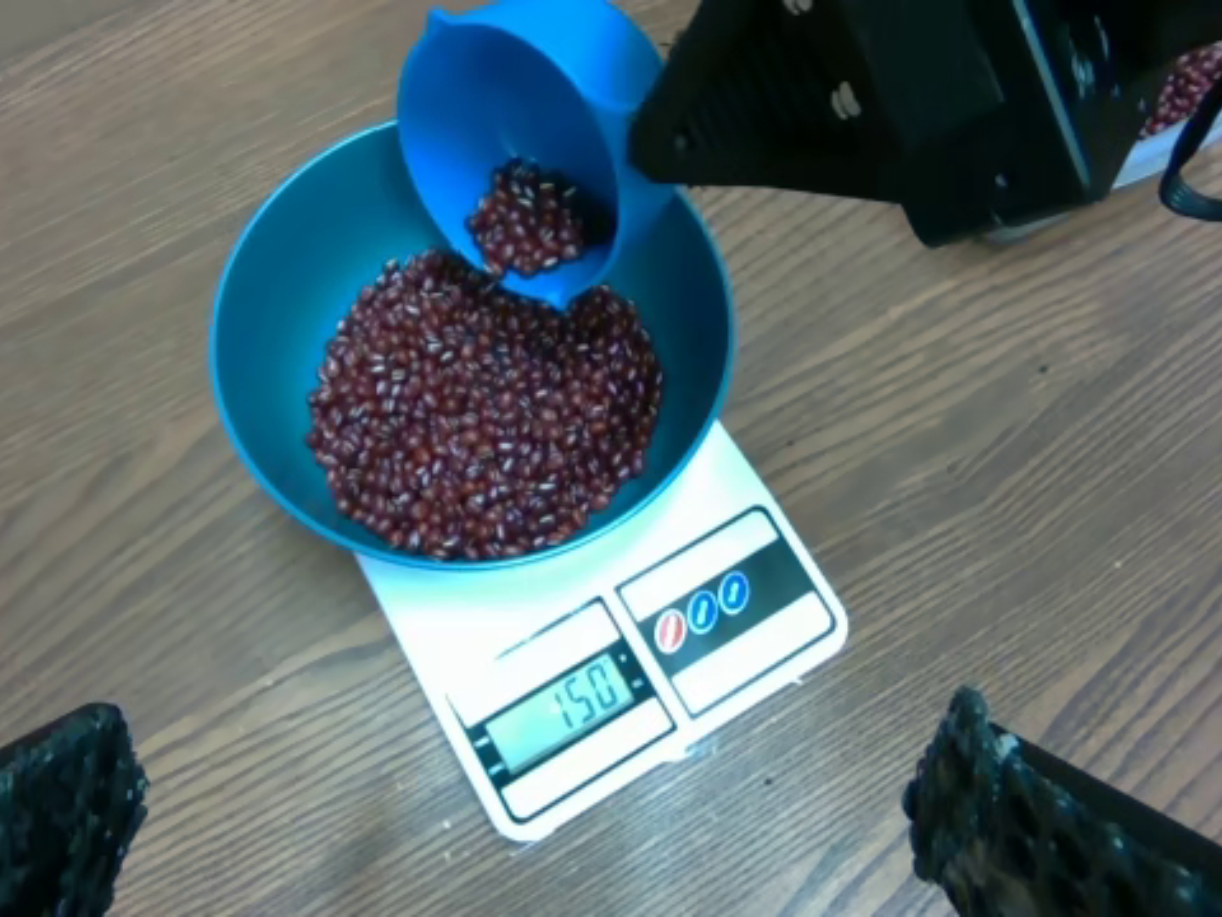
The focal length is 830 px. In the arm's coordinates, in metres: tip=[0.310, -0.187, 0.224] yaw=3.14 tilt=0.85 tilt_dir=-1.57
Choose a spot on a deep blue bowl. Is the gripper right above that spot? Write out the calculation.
Deep blue bowl: pixel (263, 281)
Where the gripper would land: (543, 788)
Error right in the picture ≈ -0.097 m
Error up in the picture ≈ 0.161 m
Picture right, in the arm's axes = (cos(yaw), sin(yaw)) = (cos(3.14), sin(3.14)) = (-1.000, 0.002)
Picture up, in the arm's axes = (-sin(yaw), cos(yaw)) = (-0.002, -1.000)
Move = error right * picture right + error up * picture up = -0.097 * (-1.000, 0.002) + 0.161 * (-0.002, -1.000) = (0.097, -0.161) m
New position = tip + move = (0.310, -0.187) + (0.097, -0.161) = (0.407, -0.348) m
Length of the move = sqrt(0.097^2 + (-0.161)^2) = 0.188 m
Lined up (within 0.02 m)? 0.188 >= 0.02, so no
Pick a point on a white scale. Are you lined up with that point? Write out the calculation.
White scale: pixel (744, 625)
Where the gripper would land: (543, 788)
Error right in the picture ≈ 0.076 m
Error up in the picture ≈ 0.058 m
Picture right, in the arm's axes = (cos(yaw), sin(yaw)) = (cos(3.14), sin(3.14)) = (-1.000, 0.002)
Picture up, in the arm's axes = (-sin(yaw), cos(yaw)) = (-0.002, -1.000)
Move = error right * picture right + error up * picture up = 0.076 * (-1.000, 0.002) + 0.058 * (-0.002, -1.000) = (-0.076, -0.058) m
New position = tip + move = (0.310, -0.187) + (-0.076, -0.058) = (0.234, -0.245) m
Length of the move = sqrt((-0.076)^2 + (-0.058)^2) = 0.096 m
Lined up (within 0.02 m)? 0.096 >= 0.02, so no
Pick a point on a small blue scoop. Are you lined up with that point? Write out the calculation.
Small blue scoop: pixel (505, 92)
Where the gripper would land: (543, 788)
Error right in the picture ≈ -0.012 m
Error up in the picture ≈ 0.196 m
Picture right, in the arm's axes = (cos(yaw), sin(yaw)) = (cos(3.14), sin(3.14)) = (-1.000, 0.002)
Picture up, in the arm's axes = (-sin(yaw), cos(yaw)) = (-0.002, -1.000)
Move = error right * picture right + error up * picture up = -0.012 * (-1.000, 0.002) + 0.196 * (-0.002, -1.000) = (0.012, -0.196) m
New position = tip + move = (0.310, -0.187) + (0.012, -0.196) = (0.322, -0.383) m
Length of the move = sqrt(0.012^2 + (-0.196)^2) = 0.196 m
Lined up (within 0.02 m)? 0.196 >= 0.02, so no
